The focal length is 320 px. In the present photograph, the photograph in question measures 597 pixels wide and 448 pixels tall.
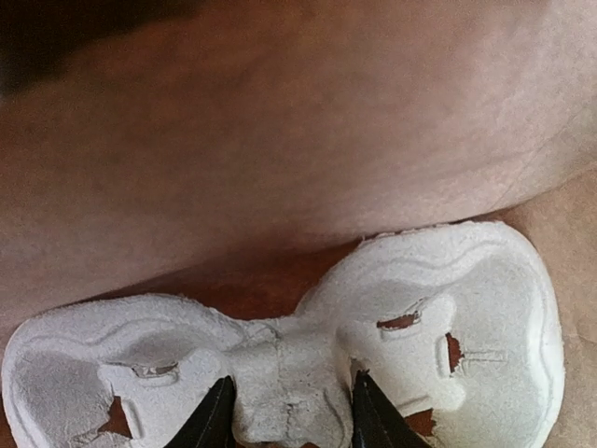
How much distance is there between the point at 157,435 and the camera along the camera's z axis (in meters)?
0.095

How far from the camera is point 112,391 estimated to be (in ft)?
0.334

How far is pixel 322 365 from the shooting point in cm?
8.1

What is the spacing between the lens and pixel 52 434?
0.083 metres

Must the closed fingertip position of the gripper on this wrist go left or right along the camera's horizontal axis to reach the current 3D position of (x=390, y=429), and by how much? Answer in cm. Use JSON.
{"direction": "right", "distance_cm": 2.1}

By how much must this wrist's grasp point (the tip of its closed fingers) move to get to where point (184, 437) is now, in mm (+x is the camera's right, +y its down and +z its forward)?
(-25, -4, -36)

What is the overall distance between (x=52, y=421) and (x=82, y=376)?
1.00 inches

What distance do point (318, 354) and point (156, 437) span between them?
0.075 m

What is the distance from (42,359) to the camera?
86mm

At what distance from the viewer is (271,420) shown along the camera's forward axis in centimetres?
7.3

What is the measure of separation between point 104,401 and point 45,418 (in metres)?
0.027

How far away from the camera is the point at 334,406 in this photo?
75 mm

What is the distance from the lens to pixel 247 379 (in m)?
0.080

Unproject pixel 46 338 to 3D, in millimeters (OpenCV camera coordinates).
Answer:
(-85, 41, 84)

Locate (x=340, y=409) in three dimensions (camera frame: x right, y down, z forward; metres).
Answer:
(0.013, 0.050, 0.075)

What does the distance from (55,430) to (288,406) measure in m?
0.099

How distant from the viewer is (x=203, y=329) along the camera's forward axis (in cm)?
8.7

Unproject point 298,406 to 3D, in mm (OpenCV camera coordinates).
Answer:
(2, 48, 75)

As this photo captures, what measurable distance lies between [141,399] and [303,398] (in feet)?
0.226
